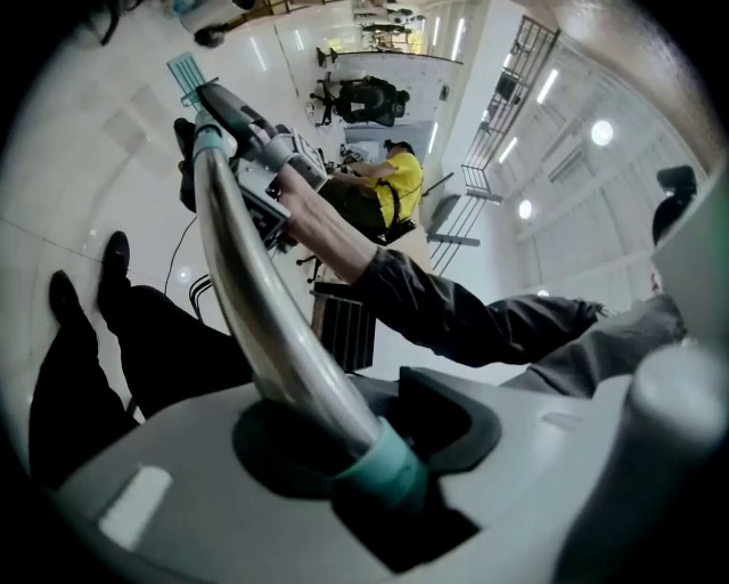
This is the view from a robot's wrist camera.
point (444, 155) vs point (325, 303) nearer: point (325, 303)
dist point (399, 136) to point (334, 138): 140 centimeters
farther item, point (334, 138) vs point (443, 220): point (443, 220)
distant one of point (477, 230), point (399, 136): point (477, 230)
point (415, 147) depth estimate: 299 centimeters
